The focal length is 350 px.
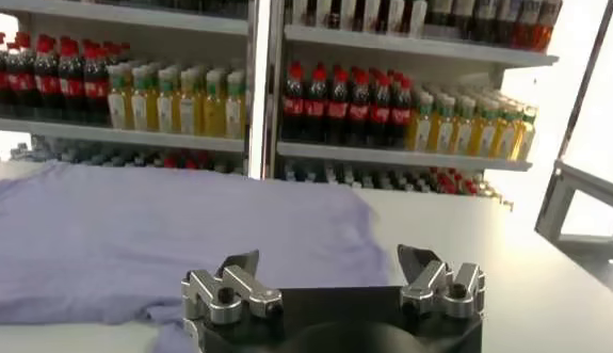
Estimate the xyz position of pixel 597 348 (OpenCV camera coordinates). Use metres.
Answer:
(0.245, 0.144, 0.283)

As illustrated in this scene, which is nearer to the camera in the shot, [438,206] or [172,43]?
[438,206]

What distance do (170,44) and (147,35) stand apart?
0.169ft

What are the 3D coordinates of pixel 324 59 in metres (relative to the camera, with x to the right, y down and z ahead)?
(0.045, -0.283, 0.854)

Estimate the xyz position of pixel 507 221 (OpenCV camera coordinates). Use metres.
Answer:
(0.279, 0.062, 0.474)

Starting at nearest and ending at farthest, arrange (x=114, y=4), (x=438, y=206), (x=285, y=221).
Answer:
(x=285, y=221) → (x=438, y=206) → (x=114, y=4)

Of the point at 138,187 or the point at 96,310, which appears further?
the point at 138,187

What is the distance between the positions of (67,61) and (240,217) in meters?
0.574

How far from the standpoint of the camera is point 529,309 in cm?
31.9

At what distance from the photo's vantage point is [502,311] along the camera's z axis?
0.315 m

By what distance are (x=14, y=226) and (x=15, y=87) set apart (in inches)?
20.26

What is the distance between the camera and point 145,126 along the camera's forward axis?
0.737 metres

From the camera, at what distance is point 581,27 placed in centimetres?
110.4

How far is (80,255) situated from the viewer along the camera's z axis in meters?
0.331

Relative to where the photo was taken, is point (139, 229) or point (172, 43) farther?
point (172, 43)

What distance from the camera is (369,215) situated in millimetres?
455

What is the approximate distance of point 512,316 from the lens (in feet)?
1.021

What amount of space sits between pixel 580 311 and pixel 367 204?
0.255 m

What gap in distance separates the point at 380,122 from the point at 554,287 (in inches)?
19.04

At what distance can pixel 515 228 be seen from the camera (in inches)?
18.00

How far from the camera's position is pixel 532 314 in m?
0.315

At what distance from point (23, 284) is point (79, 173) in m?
0.214

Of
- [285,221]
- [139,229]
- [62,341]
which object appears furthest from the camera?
[285,221]
